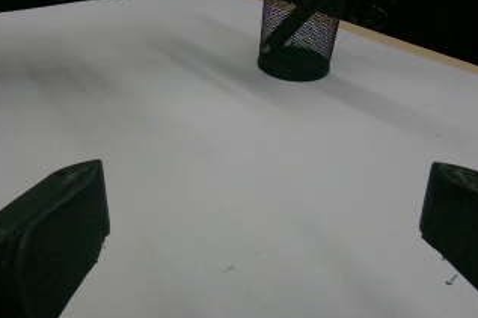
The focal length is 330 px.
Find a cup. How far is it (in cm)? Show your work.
Position in the image: (300, 29)
Opposite edges: (261, 26), (334, 33)
Size in the image = sqrt((334 - 261)^2 + (33 - 26)^2) = 73 px
Actual size: about 7.5 cm
Distance from the camera = focal length * actual size / size in the image = 330 * 7.5 / 73 = 33.9 cm
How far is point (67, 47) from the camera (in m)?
0.403
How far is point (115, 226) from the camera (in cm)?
19.7
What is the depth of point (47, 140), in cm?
26.0
